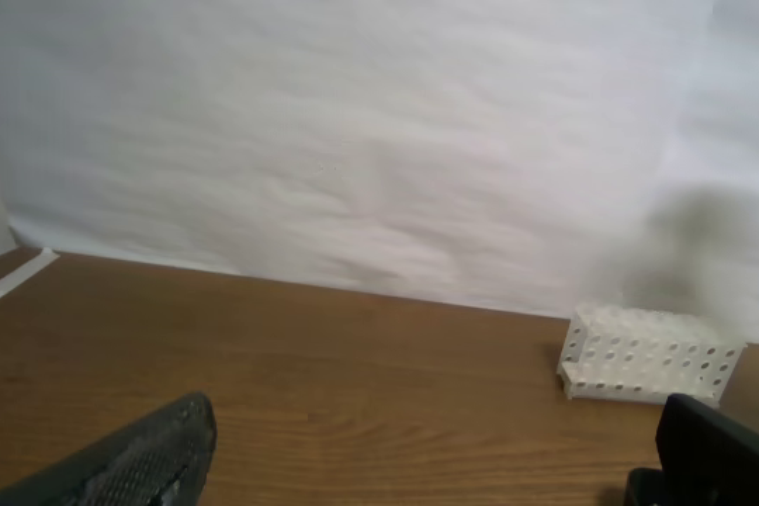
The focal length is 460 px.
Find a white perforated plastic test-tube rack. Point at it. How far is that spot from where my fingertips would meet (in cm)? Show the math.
Where the fingertips would meet: pixel (435, 421), depth ≈ 9.7 cm
White perforated plastic test-tube rack: pixel (641, 356), depth ≈ 49.5 cm
Forward = object depth - fingertip depth = 49.5 - 9.7 = 39.8 cm
Right of the fingertips ≈ 22.6 cm
Down from the fingertips ≈ 7.6 cm
Distance = √(forward² + right² + down²) = √(39.8² + 22.6² + 7.6²) = 46.4 cm
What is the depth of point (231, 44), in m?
0.542
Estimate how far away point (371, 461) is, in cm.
38.8
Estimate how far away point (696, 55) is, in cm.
54.0
